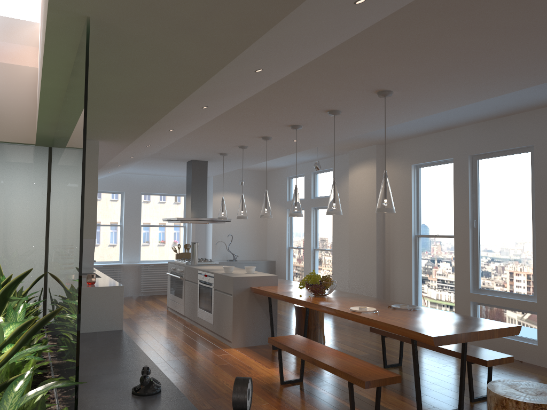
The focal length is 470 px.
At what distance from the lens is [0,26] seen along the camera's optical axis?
507 cm

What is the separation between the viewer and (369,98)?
4.07 m

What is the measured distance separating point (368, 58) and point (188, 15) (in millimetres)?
1550

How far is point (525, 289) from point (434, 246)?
1.38 m

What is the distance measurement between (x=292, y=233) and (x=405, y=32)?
733 cm

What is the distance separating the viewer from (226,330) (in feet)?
18.7

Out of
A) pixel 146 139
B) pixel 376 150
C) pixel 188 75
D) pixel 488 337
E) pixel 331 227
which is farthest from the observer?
pixel 331 227

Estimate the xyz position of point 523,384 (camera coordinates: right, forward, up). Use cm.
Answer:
(163, 309, -117)

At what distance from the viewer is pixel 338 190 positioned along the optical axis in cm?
825

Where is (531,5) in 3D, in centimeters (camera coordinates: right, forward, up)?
(130, 238, 100)

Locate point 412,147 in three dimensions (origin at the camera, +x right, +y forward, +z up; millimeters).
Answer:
(1965, 6690, 811)

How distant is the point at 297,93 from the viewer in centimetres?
393

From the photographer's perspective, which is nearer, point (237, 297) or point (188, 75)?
point (188, 75)

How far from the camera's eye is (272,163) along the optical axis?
9355mm

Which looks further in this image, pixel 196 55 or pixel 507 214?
pixel 507 214

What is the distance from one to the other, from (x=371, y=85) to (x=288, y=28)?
1703 mm

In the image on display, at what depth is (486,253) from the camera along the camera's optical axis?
18.5 ft

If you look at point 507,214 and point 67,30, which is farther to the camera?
point 507,214

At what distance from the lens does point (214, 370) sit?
4661 millimetres

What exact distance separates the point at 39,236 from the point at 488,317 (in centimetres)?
517

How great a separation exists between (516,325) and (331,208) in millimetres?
1775

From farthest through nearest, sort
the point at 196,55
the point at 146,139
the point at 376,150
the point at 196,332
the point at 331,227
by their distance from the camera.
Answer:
the point at 331,227 > the point at 376,150 > the point at 196,332 > the point at 146,139 > the point at 196,55

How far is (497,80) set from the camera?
11.6 feet
